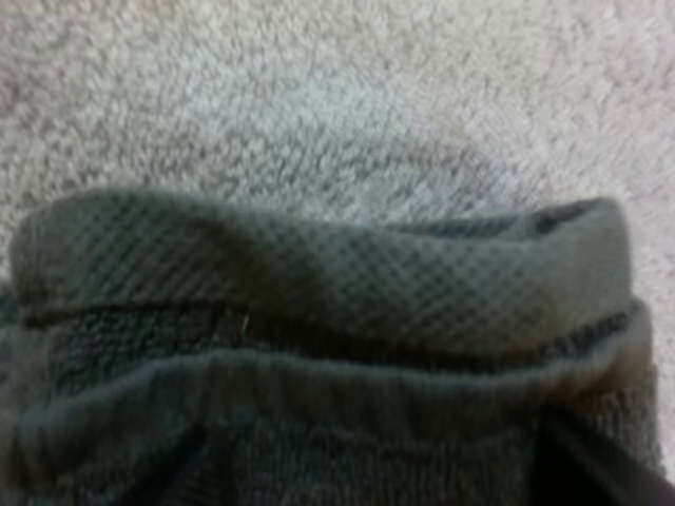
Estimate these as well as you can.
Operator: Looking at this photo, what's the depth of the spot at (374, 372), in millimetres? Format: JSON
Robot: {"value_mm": 102}
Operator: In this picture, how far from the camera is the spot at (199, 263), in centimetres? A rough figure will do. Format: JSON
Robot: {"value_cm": 11}
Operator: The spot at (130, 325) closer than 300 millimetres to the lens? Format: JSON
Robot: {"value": true}
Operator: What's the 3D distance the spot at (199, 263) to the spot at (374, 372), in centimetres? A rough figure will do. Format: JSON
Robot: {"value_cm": 3}
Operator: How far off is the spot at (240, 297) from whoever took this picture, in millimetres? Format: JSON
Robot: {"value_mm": 106}
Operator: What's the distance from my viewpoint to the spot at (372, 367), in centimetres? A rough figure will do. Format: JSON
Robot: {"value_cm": 10}
